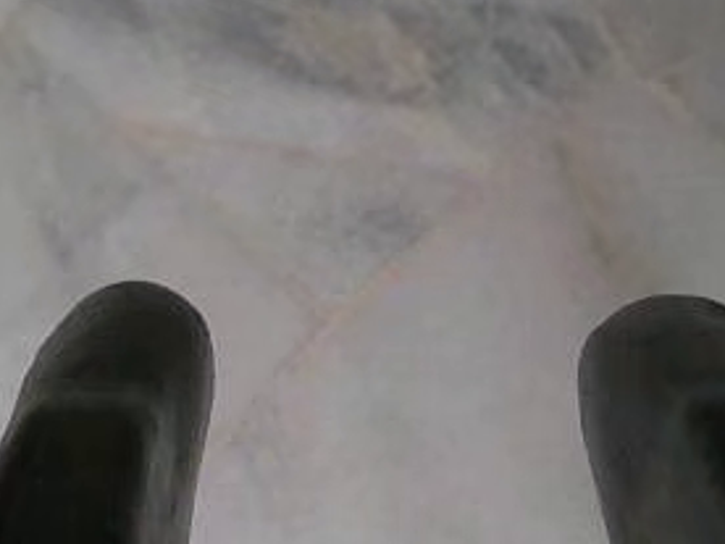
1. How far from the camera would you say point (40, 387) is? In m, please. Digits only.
0.081
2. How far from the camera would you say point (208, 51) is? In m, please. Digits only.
0.699
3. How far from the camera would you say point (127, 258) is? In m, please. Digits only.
0.689
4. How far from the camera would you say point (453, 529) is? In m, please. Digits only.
0.637
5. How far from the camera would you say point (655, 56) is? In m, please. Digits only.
0.656
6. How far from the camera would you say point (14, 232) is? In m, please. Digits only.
0.704
